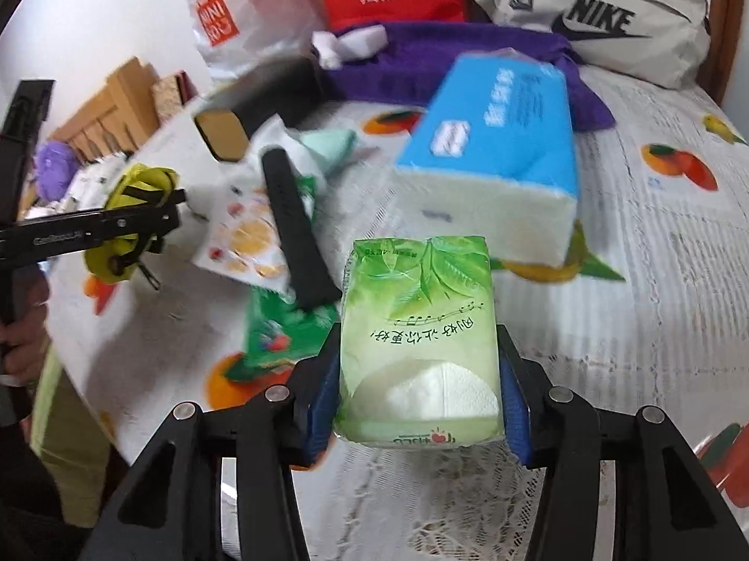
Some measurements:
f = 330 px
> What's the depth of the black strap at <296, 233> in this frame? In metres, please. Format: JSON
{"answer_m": 0.18}
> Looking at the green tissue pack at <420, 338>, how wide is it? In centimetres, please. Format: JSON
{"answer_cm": 5}
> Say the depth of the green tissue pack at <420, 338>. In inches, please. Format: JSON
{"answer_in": 4}
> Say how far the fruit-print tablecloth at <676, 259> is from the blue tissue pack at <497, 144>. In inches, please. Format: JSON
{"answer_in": 5}
